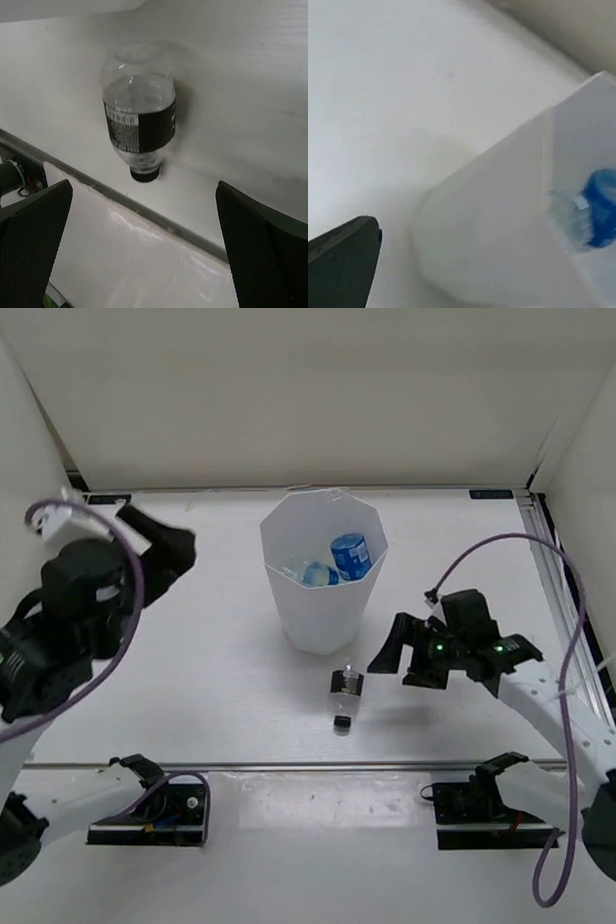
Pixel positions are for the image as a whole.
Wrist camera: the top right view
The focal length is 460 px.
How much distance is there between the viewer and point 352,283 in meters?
0.131

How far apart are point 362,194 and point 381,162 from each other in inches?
1.91

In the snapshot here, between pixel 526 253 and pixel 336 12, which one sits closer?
pixel 526 253

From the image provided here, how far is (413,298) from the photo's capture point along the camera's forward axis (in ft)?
1.837

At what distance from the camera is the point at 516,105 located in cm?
74.2

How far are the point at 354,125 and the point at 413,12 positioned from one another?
0.672 ft

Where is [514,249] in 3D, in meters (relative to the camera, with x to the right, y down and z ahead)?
(0.042, 0.077, 0.365)

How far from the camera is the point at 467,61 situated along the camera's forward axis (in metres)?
0.715

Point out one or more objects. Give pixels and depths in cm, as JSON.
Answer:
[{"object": "blue-labelled bottle", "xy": [606, 209], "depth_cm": 45.7}, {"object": "bin", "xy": [495, 230], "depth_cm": 38.7}]

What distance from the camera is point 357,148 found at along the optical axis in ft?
1.911

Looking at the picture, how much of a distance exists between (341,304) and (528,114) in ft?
2.138

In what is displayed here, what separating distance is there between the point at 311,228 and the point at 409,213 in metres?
0.119

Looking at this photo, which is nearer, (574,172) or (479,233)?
(479,233)

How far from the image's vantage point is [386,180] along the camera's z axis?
23.15 inches

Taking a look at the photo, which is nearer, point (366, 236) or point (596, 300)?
point (366, 236)

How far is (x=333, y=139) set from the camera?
0.570 metres

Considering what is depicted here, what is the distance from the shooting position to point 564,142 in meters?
0.476

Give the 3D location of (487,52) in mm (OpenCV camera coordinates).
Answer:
(42, -161, 742)
